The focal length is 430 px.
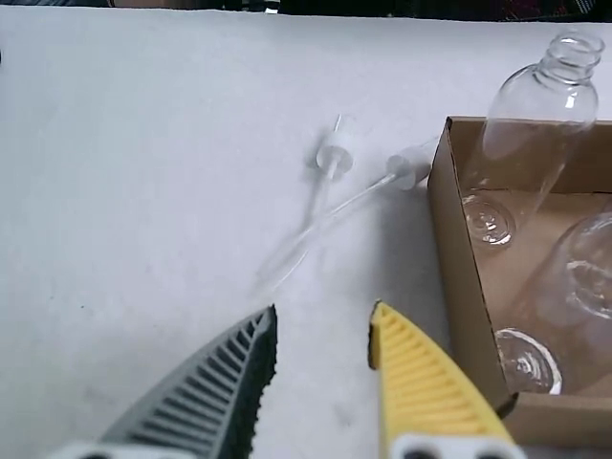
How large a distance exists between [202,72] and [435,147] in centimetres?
16.4

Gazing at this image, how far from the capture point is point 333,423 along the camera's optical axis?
175mm

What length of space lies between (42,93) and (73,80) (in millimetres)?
21

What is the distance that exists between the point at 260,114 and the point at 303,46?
80 mm

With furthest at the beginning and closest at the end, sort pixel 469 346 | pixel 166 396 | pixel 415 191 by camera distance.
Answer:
pixel 415 191, pixel 469 346, pixel 166 396

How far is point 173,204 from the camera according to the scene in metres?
0.233

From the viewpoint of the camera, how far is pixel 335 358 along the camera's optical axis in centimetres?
18.9

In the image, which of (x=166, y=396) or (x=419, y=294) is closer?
(x=166, y=396)

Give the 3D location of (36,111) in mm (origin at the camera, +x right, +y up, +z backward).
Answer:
(-161, 71, -271)

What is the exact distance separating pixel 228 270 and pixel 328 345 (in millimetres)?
60

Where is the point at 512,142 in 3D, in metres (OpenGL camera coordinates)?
(0.088, 0.035, -0.179)

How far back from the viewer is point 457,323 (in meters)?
0.183

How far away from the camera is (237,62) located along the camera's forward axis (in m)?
0.305

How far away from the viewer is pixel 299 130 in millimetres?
269

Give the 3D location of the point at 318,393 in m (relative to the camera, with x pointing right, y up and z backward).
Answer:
(0.009, -0.069, -0.180)

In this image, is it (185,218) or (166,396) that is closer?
(166,396)

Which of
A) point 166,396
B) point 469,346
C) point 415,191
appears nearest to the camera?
point 166,396

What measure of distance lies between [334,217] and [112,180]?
4.88 inches

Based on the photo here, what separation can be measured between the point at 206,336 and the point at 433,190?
5.32 inches

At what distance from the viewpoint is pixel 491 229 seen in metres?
0.223

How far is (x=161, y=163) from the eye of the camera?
0.249m

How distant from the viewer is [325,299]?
0.203 metres
